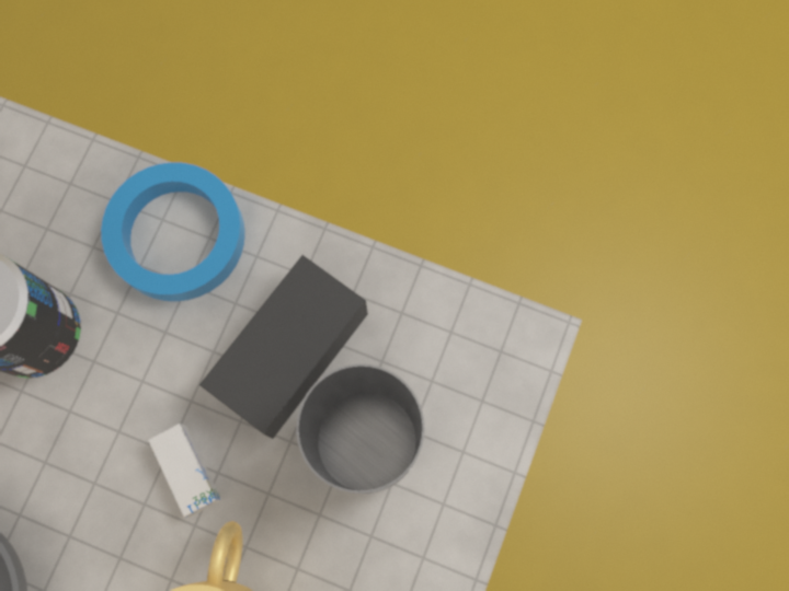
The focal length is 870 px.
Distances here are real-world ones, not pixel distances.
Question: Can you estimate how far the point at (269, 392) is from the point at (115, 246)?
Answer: Approximately 17.4 centimetres.

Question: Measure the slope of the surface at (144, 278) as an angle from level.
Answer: Approximately 0 deg.

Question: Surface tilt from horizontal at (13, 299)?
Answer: Approximately 2 deg.

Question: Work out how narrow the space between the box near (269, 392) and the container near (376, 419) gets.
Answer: Approximately 2.0 centimetres.

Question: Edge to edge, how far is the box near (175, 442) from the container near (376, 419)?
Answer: Approximately 7.9 centimetres.

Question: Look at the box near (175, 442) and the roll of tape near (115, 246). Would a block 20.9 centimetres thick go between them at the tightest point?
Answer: No.

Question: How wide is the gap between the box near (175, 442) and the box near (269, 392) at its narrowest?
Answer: Approximately 3.1 centimetres.

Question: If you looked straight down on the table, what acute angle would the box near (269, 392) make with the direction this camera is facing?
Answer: Approximately 36 deg.

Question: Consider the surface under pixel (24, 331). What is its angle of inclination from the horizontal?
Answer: Approximately 90 deg.

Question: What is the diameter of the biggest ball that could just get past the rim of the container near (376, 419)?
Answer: Approximately 7.5 centimetres.

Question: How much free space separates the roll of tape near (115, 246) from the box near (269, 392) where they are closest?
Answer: Approximately 4.9 centimetres.

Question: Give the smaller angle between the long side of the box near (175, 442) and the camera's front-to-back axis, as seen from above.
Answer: Approximately 28 deg.

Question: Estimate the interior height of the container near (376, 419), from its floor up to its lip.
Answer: Approximately 12.9 centimetres.

